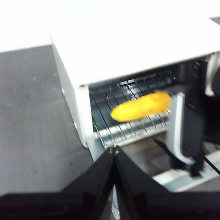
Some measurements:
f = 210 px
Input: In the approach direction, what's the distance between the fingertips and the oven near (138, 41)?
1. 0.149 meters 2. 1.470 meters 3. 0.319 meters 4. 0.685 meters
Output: 3
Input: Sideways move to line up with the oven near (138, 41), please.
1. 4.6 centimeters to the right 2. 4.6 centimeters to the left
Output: 1
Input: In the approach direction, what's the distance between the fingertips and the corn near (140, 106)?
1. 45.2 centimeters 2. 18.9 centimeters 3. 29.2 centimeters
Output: 3
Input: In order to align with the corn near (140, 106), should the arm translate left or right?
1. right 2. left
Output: 1
